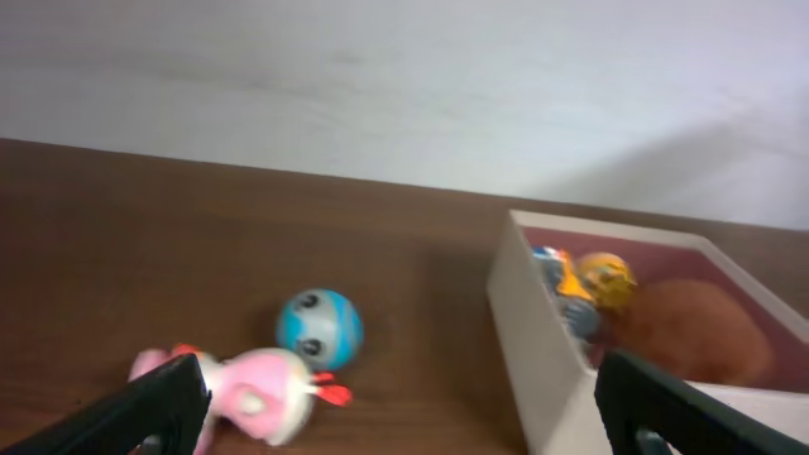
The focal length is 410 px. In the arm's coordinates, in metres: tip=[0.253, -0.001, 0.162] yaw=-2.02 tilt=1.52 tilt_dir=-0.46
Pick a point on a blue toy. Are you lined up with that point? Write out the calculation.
Blue toy: pixel (319, 327)
Going straight down, the gripper lands: below the picture
Error right in the picture ≈ -0.040 m
Error up in the picture ≈ 0.142 m
Picture right, in the arm's axes = (cos(yaw), sin(yaw)) = (cos(-2.02), sin(-2.02)) = (-0.434, -0.901)
Picture up, in the arm's axes = (-sin(yaw), cos(yaw)) = (0.901, -0.434)
Move = error right × picture right + error up × picture up = -0.040 × (-0.434, -0.901) + 0.142 × (0.901, -0.434) = (0.145, -0.026) m
New position = tip + move = (0.253, -0.001) + (0.145, -0.026) = (0.398, -0.027) m
Length of the move = √(0.145² + (-0.026)²) = 0.147 m
Lined up (within 0.02 m)? 0.147 ≥ 0.02, so no
